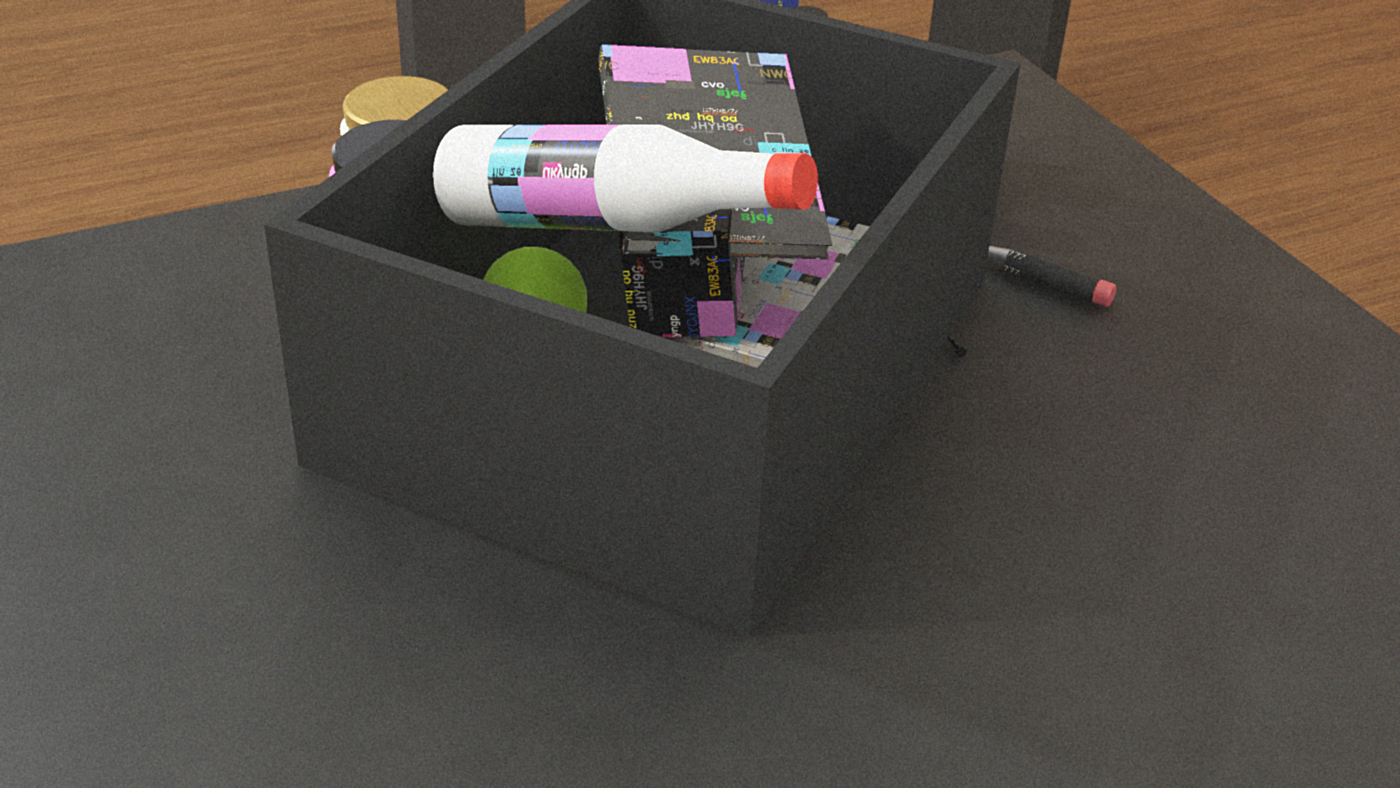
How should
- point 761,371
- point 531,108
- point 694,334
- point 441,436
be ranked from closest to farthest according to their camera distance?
point 761,371 < point 441,436 < point 694,334 < point 531,108

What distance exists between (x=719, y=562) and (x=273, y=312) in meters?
0.413

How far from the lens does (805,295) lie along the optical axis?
105.0 centimetres

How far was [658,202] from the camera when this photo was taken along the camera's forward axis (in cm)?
91.6

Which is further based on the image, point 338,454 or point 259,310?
point 259,310

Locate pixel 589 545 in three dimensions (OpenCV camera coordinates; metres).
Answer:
(-0.061, 0.084, 0.924)

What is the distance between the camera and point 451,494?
3.129 feet

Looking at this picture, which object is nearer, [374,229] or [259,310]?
[374,229]

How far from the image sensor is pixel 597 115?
120.5 centimetres

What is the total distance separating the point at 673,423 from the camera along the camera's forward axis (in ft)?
2.768

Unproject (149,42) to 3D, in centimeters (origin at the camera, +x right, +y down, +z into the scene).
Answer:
(-100.9, -64.4, 305.5)

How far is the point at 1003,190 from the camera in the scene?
1.296 metres

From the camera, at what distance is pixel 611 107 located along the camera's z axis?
1.033m

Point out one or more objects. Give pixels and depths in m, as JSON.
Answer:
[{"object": "bottle", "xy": [606, 177], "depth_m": 0.921}]

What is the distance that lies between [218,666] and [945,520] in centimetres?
41.9

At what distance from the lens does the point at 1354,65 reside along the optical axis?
316.9 centimetres

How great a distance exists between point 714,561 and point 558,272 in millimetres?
257

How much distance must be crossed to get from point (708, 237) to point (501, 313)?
15.7cm
